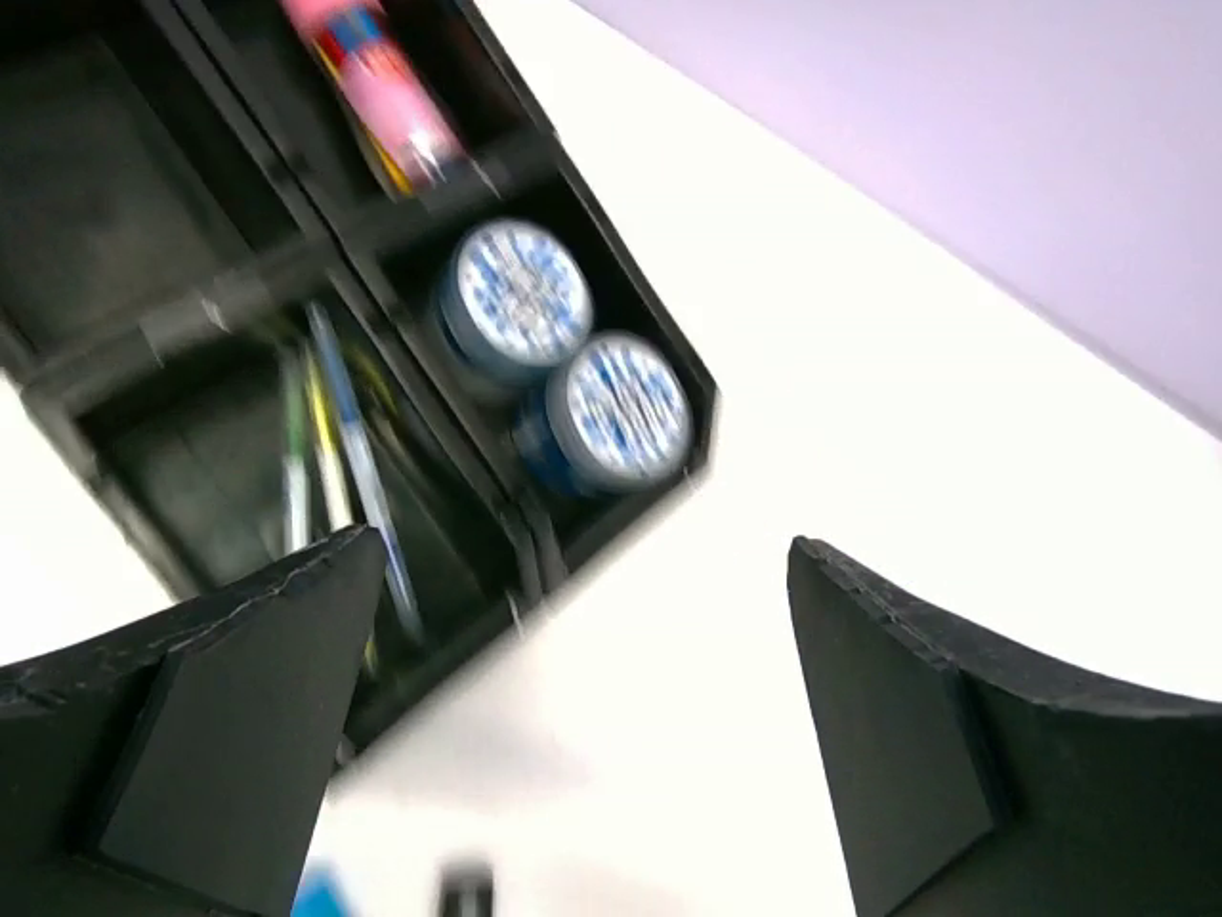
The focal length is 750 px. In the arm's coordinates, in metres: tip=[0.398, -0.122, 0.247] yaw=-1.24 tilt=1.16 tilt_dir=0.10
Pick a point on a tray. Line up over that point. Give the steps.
Tray: pixel (115, 174)
Spot straight below the gripper: (370, 597)
Gap right in the image ≈ -0.125 m
Gap up in the image ≈ 0.184 m
Image right, in the arm's axes = (cos(yaw), sin(yaw)) = (cos(-1.24), sin(-1.24)) = (0.325, -0.946)
Image up, in the arm's axes = (-sin(yaw), cos(yaw)) = (0.946, 0.325)
Move = gap right × image right + gap up × image up = -0.125 × (0.325, -0.946) + 0.184 × (0.946, 0.325) = (0.133, 0.178) m
New position = tip + move = (0.398, -0.122) + (0.133, 0.178) = (0.531, 0.056) m
Distance to move = √(0.133² + 0.178²) = 0.222 m
Lined up before moving (within 0.02 m)? 0.222 ≥ 0.02, so no
